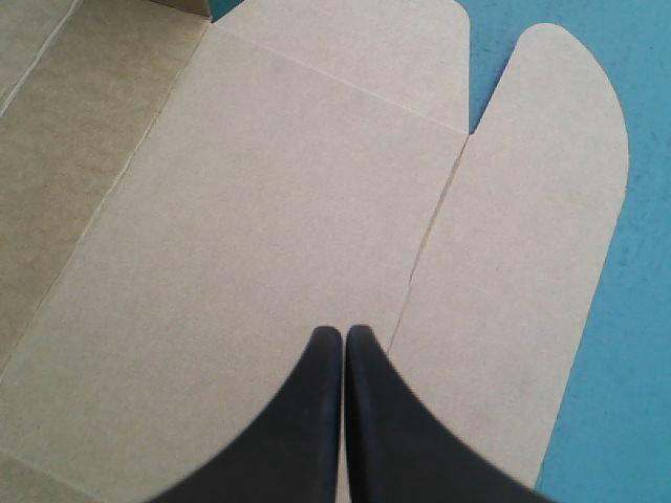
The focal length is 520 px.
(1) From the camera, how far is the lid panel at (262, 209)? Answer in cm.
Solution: 31.8cm
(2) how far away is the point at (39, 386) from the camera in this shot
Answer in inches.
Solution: 11.0in
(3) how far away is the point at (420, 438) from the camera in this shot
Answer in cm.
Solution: 7.5cm
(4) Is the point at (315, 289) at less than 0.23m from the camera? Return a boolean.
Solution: False
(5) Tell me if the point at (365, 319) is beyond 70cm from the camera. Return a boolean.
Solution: False
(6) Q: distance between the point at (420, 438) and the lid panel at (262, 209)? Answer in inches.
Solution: 10.0in
